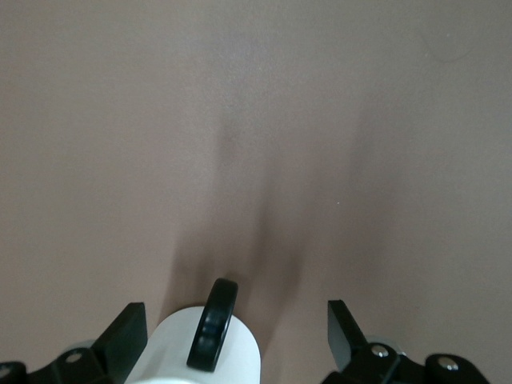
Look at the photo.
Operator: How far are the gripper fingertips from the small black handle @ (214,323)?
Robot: 2.5cm
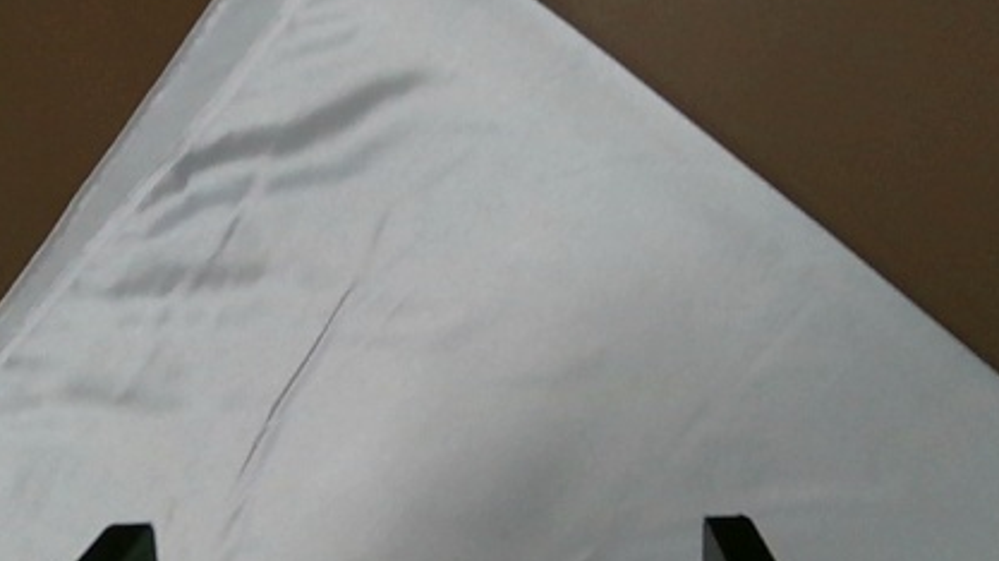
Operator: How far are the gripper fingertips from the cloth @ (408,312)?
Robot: 37.4cm
